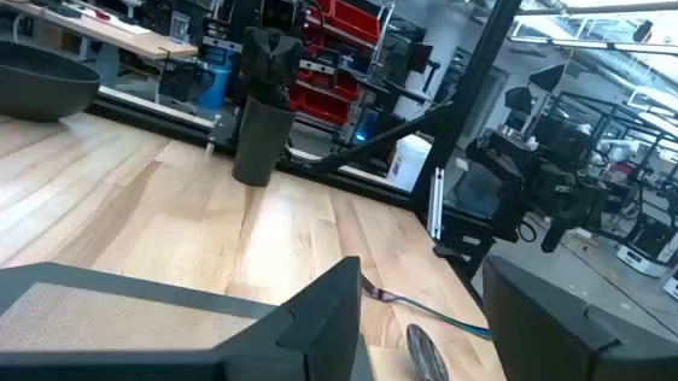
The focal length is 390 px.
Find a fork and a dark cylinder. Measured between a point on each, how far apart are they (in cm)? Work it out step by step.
Fork: pixel (377, 293), depth ≈ 47.3 cm
Dark cylinder: pixel (267, 121), depth ≈ 59.0 cm
Offset across the image ≈ 29.0 cm
Depth offset = 59.0 - 47.3 = 11.7 cm
Total distance = √(offset across the image² + depth offset²) = √(29.0² + 11.7²) = 31.3 cm
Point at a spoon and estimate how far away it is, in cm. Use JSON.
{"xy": [425, 353], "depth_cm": 37.4}
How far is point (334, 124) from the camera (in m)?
4.382
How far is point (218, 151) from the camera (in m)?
0.697
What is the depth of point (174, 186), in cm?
51.8
